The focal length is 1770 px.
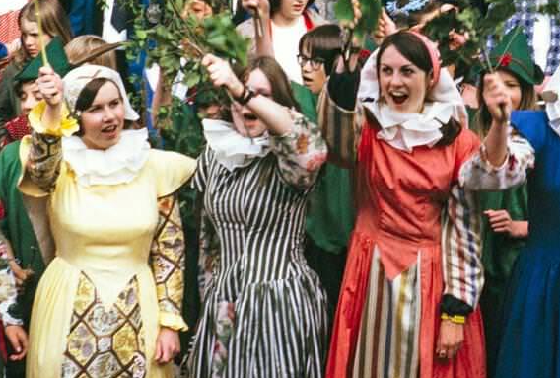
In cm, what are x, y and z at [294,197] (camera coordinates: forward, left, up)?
(556, -5, -3)

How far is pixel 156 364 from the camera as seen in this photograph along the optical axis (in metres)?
5.65

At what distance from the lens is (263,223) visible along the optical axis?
5.55 meters

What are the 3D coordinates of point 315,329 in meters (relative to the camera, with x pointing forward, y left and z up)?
(5.62, -0.11, -0.44)

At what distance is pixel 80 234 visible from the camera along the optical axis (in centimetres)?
560

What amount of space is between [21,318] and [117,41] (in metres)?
1.12

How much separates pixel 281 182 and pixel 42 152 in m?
0.76

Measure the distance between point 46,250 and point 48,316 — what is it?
1.22ft

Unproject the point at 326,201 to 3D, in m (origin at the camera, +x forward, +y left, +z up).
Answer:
(6.14, -0.16, -0.04)

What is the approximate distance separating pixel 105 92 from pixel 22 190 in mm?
467

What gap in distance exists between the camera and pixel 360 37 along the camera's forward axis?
16.4 feet

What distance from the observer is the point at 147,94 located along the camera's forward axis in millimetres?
7017

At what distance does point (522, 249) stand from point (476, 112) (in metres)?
0.65

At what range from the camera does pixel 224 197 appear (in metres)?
5.57

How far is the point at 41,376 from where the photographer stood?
5599 millimetres

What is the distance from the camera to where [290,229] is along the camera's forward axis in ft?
18.3

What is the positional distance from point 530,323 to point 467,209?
422 mm

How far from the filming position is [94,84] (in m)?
5.55
